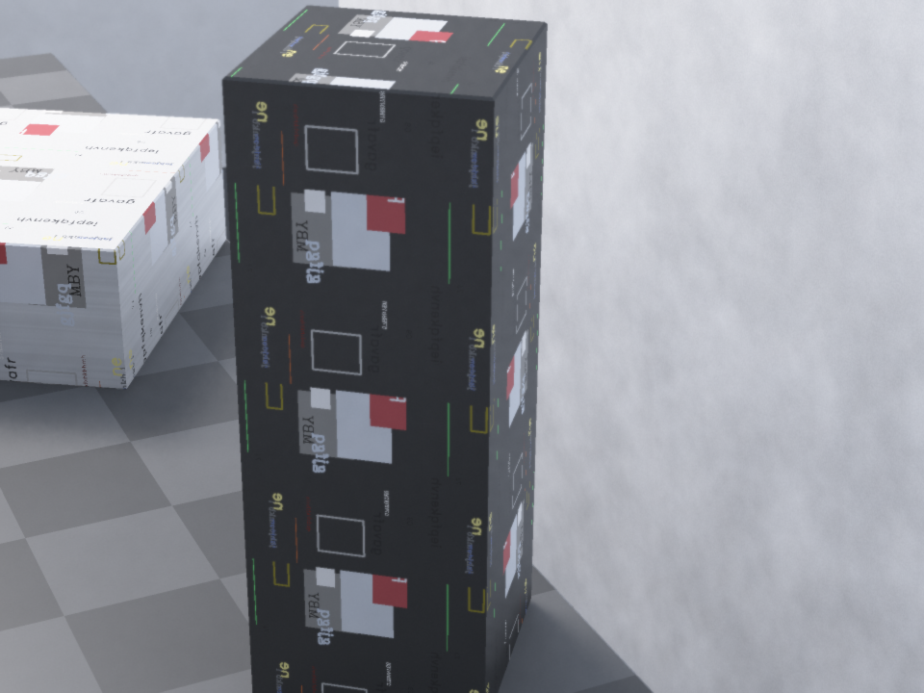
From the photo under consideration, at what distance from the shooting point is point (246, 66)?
49.1 centimetres

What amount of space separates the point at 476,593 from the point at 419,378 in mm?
69

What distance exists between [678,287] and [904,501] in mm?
185

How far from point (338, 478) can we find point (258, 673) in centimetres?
7.6

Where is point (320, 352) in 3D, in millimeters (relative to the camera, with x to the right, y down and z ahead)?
(-39, 2, 511)

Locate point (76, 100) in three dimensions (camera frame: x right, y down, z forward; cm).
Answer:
(-22.7, -14.5, 109.2)

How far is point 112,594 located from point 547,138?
18.58 inches

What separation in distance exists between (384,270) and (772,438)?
40.6cm

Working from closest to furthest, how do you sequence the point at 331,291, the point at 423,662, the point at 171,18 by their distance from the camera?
the point at 331,291, the point at 423,662, the point at 171,18

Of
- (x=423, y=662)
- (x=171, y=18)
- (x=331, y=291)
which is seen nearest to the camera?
(x=331, y=291)

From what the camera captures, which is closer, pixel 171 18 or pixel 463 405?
pixel 463 405

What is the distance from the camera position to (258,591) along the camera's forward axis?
21.67 inches

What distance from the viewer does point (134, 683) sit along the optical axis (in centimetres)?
57.5

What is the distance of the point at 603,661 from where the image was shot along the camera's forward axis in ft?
1.926

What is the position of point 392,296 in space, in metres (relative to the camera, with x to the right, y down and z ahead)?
(-0.019, -0.013, 0.499)

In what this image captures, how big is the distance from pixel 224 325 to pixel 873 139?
28.7cm

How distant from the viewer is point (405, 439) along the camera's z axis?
1.696ft

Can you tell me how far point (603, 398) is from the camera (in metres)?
1.012

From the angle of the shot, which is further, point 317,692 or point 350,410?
point 317,692

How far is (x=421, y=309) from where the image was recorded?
0.499 meters

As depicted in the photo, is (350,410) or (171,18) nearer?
(350,410)

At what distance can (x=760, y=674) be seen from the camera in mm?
911

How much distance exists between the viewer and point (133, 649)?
59.1cm
